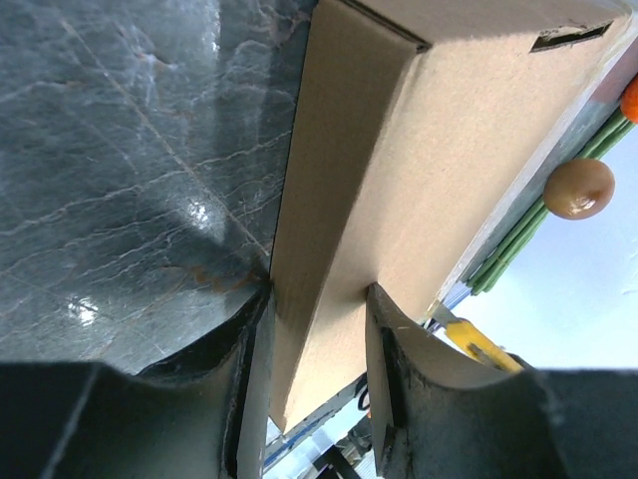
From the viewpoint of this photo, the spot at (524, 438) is 35 millimetres away.
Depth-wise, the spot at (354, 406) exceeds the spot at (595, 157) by 114 millimetres.
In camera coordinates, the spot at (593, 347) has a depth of 692 millimetres.
